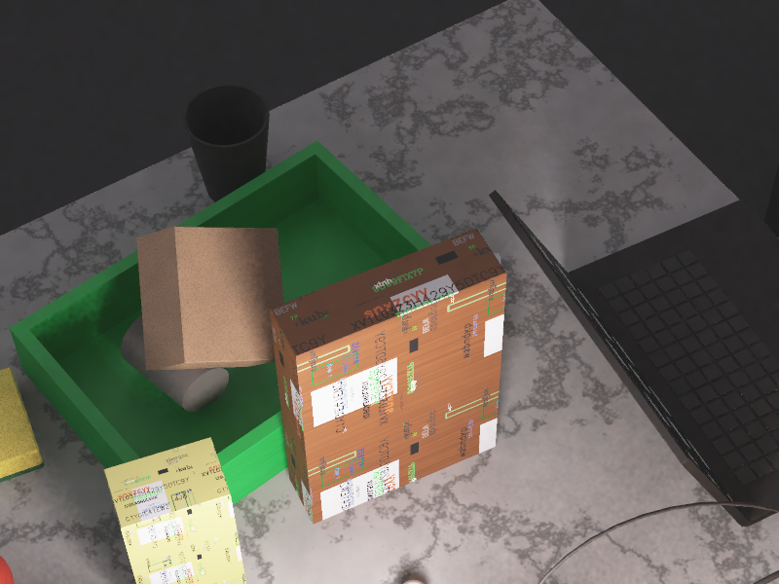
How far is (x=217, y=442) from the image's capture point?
5.400 ft

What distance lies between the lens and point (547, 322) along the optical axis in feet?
5.68

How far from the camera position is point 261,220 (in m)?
1.79

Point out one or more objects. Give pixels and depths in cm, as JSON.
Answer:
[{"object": "box", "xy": [390, 373], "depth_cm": 145.6}]

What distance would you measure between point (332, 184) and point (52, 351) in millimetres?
339

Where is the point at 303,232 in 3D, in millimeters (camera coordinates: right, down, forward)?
(-92, -64, 1803)

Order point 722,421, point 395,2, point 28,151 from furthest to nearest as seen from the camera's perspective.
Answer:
1. point 395,2
2. point 28,151
3. point 722,421

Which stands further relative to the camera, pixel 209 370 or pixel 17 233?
pixel 17 233

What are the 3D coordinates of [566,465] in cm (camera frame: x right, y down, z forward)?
(17.0, 16.7, 162.8)

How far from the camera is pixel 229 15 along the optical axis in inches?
120.65

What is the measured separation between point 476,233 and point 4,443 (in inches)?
20.14

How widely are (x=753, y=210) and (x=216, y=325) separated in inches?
24.03

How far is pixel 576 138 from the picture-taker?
6.176 ft

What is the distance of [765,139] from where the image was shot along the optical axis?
112.70 inches

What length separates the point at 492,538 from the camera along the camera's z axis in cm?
158.1

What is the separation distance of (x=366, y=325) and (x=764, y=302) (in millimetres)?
524

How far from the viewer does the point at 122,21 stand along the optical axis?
3.06m

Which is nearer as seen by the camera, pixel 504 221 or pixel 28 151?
pixel 504 221
